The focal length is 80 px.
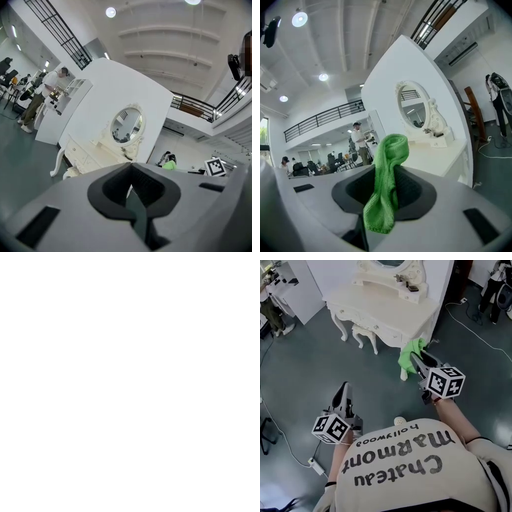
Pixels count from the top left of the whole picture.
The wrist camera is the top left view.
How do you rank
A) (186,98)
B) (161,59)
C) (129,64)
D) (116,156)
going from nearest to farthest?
(116,156) < (186,98) < (161,59) < (129,64)

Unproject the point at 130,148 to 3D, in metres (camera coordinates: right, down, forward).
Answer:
(0.061, 0.294, 0.972)

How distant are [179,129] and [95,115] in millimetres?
3169

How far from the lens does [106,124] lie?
49.61 inches

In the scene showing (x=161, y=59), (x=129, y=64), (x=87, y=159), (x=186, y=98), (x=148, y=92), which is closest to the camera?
(x=87, y=159)

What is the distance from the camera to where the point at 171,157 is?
1872 millimetres

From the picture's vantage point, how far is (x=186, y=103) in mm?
2444

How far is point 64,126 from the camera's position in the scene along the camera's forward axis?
165.5 centimetres

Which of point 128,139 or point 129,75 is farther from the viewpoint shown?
point 129,75

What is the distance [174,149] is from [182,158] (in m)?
0.511

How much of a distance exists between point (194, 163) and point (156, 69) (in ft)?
19.262

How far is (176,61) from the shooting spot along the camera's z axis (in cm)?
303.2

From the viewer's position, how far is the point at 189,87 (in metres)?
3.646

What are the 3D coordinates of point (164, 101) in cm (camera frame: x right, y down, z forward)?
(60.9, -39.8, 111.2)

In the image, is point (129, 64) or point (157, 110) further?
point (129, 64)

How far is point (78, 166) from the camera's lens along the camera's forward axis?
2.061 feet

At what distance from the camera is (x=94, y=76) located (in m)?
2.182

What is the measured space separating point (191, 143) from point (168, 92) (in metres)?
3.139

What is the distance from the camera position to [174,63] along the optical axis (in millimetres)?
3159

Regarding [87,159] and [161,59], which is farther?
[161,59]

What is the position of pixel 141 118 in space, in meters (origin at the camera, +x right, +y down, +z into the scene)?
(0.231, -0.119, 1.129)

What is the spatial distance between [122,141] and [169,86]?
5.174 metres

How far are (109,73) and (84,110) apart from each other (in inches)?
51.29
